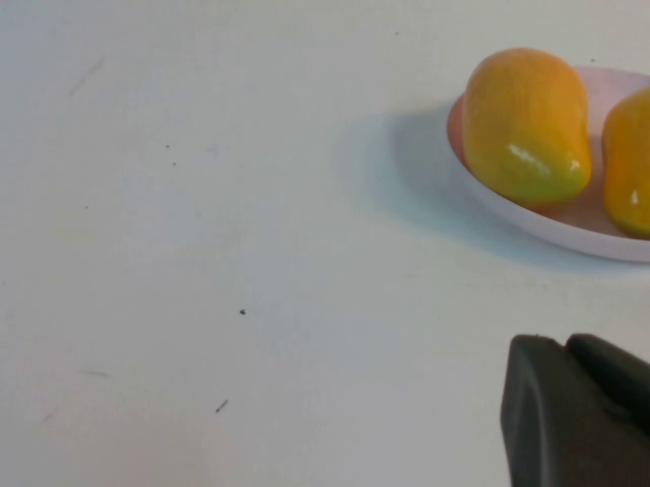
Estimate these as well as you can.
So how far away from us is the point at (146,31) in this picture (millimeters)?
508 mm

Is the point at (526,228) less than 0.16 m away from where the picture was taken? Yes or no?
no

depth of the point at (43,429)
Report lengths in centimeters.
24.6 cm

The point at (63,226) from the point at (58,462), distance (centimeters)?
14.2 cm

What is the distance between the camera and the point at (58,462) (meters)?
0.235 m

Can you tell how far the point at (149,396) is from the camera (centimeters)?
25.5 cm

